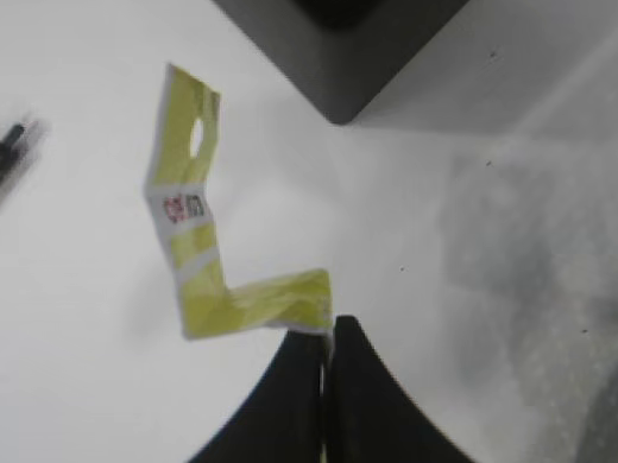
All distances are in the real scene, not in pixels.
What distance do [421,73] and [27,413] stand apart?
0.596ft

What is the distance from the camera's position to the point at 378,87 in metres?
0.186

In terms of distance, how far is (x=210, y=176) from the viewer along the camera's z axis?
8.03 inches

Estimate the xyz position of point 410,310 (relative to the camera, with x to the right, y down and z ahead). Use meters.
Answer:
(0.035, 0.027, 0.201)

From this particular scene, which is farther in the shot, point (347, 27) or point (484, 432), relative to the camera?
point (484, 432)

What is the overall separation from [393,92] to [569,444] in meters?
0.133

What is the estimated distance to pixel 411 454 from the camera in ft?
0.237

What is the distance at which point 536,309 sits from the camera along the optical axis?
198mm

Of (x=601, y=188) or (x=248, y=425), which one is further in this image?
(x=601, y=188)

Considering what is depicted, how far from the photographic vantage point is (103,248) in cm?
20.8

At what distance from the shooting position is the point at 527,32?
0.195 m

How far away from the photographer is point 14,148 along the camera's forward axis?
8.07 inches

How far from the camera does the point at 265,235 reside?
0.204 meters

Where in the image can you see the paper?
(200,222)

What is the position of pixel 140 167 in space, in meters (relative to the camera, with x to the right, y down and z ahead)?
(-0.059, -0.022, 0.205)

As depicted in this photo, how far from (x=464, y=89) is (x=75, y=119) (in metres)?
0.135

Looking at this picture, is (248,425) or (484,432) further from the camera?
(484,432)

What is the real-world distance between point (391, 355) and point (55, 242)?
124 mm
